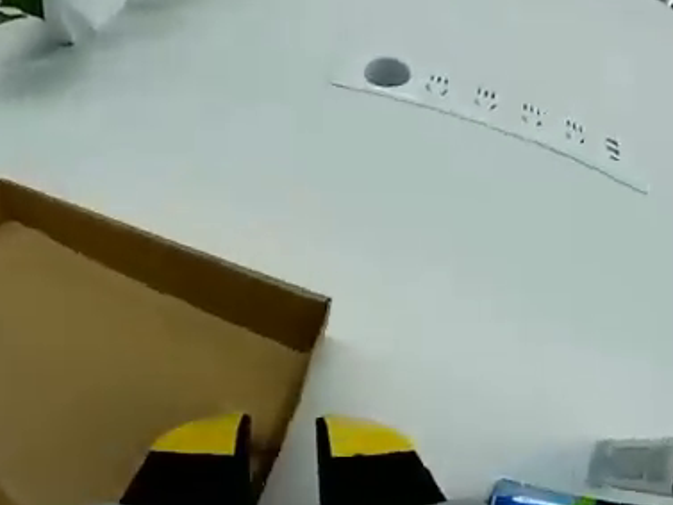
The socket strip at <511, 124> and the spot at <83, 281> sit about 336 mm from each other.
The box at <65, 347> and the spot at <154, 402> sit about 67 mm from each other.
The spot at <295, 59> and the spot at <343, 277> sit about 216 mm from each other.
